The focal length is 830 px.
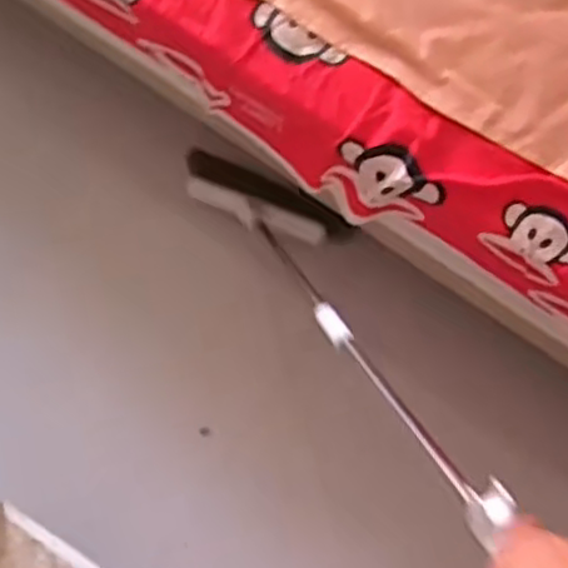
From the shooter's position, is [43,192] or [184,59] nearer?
[184,59]

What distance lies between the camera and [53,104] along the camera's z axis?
2.103m

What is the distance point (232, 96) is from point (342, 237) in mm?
487

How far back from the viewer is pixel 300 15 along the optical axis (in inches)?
34.96

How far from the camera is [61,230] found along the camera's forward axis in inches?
86.42

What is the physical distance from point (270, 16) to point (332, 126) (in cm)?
14.0

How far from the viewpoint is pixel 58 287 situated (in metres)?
2.066

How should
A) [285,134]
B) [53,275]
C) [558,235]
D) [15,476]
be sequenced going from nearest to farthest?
[558,235], [285,134], [15,476], [53,275]

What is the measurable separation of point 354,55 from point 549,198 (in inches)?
10.02

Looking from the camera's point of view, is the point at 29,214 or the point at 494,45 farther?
the point at 29,214

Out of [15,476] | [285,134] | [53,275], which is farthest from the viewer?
[53,275]

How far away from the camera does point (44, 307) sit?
6.612 feet

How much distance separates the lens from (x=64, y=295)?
205.0cm

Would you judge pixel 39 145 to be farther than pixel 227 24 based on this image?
Yes

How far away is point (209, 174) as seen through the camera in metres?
1.315

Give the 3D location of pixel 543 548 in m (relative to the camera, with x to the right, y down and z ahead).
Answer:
(0.161, 0.163, 0.533)

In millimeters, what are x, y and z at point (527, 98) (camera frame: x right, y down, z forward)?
(256, -196, 867)

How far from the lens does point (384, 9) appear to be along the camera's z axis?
0.879 meters

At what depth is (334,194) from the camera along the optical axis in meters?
0.970

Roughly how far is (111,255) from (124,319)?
202mm

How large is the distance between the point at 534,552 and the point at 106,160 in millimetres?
1780

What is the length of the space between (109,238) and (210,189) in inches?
36.87

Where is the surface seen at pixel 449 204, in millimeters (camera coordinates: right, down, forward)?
(176, -85, 880)
